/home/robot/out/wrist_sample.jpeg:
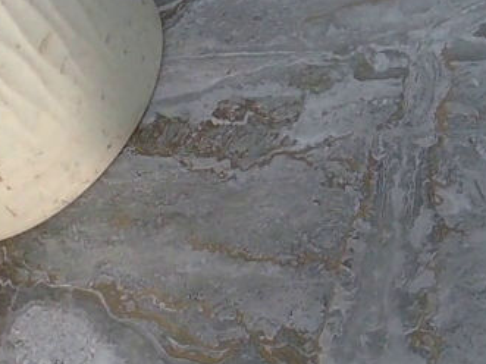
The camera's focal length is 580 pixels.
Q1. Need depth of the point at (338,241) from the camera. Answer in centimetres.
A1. 25.1 centimetres

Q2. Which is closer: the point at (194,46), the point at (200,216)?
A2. The point at (200,216)

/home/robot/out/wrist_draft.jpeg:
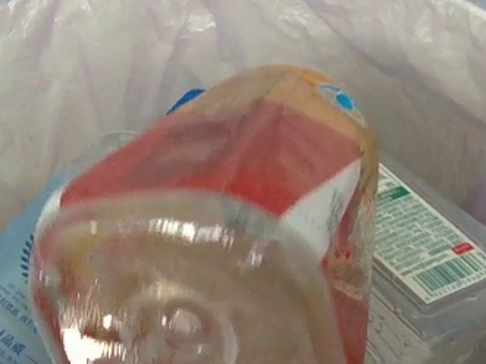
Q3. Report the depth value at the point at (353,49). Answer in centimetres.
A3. 21.8 centimetres

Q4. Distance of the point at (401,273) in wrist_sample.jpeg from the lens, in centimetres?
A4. 23.5 centimetres

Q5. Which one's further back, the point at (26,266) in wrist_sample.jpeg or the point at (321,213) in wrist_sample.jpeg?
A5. The point at (26,266) in wrist_sample.jpeg

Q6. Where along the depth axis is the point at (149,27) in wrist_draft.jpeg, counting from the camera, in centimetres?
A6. 24.1 centimetres

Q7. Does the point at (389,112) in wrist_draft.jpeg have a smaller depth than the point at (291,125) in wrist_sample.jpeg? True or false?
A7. True

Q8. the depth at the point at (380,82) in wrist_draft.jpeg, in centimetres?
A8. 22.0 centimetres

